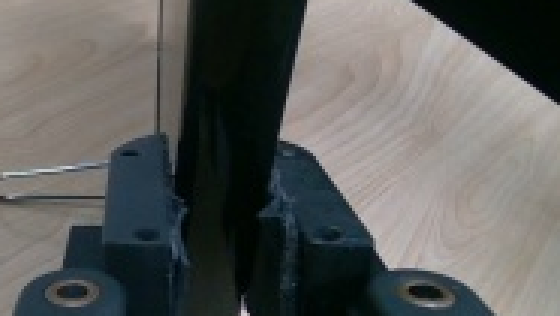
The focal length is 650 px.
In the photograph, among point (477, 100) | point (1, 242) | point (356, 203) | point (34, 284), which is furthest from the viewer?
point (477, 100)

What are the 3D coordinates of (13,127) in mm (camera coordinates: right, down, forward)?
(-125, -15, 291)

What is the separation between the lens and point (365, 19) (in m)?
0.584

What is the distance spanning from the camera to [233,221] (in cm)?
9.0

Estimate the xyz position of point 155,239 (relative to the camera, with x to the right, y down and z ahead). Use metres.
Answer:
(-0.016, 0.010, 0.080)

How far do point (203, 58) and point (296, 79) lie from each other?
1.238 feet

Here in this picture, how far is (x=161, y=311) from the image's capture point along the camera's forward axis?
0.079 meters

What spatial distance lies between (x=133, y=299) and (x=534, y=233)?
0.419m

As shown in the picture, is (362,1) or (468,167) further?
(362,1)

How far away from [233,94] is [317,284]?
0.025 meters

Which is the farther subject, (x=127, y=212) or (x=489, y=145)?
(x=489, y=145)

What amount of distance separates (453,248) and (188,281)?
0.323 meters

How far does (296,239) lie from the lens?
8.5 cm

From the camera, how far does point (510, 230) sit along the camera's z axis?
0.444 metres

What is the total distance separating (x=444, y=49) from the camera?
61.5 cm

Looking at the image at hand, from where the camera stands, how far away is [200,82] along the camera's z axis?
8.1 cm

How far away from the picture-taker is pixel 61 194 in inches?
10.93
